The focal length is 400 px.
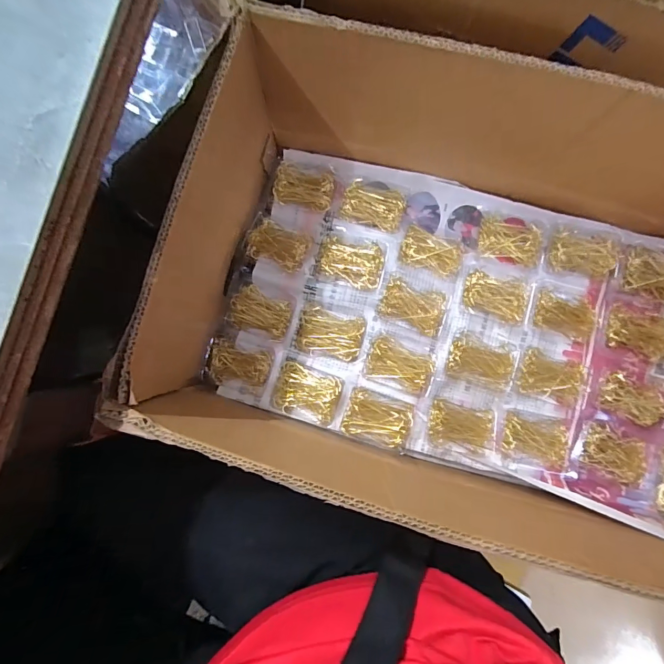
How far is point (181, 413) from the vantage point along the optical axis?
0.36 meters

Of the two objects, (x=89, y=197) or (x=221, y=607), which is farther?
(x=221, y=607)

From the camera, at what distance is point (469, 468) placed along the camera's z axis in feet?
1.50

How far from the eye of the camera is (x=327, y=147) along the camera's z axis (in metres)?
0.47

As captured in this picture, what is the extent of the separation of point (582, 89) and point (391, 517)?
1.099ft

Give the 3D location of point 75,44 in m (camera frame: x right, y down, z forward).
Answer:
(-0.143, -0.161, 0.226)

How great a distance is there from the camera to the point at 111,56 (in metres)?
0.23

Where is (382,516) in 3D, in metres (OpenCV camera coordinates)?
(0.034, 0.124, 0.271)

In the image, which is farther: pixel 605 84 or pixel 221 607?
pixel 221 607

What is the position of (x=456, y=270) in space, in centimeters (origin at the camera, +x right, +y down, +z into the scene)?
(14.3, -7.1, 46.3)

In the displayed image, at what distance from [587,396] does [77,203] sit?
1.657ft

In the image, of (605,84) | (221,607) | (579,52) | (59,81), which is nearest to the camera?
(59,81)

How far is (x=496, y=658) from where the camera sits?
0.29m

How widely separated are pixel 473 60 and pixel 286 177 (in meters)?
0.24

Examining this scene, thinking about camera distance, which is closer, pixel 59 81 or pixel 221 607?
pixel 59 81

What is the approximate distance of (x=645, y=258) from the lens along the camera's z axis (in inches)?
17.87

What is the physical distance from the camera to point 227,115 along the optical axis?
1.045 feet

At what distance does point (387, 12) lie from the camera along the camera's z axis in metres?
0.38

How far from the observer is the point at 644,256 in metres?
0.45

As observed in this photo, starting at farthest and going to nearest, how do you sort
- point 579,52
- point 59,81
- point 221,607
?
point 579,52
point 221,607
point 59,81

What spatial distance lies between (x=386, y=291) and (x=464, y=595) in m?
0.29

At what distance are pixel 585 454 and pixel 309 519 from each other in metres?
0.31

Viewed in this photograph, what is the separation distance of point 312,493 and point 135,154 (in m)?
0.49
